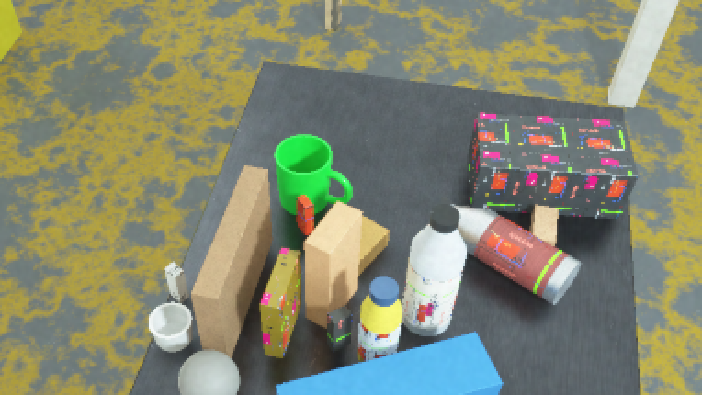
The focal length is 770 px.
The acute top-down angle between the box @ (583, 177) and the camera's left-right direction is 3 deg.
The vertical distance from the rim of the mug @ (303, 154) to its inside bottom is 0.075 metres.
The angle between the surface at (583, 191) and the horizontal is 90 deg.
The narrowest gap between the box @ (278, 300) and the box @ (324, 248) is 0.010 metres.
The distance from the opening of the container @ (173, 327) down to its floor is 0.031 metres.
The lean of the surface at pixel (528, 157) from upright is 90 deg.
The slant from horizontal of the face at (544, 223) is 1 deg.
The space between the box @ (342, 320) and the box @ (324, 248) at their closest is 0.015 metres.
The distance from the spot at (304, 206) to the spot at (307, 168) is 0.101 metres.
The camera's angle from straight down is 43 deg.
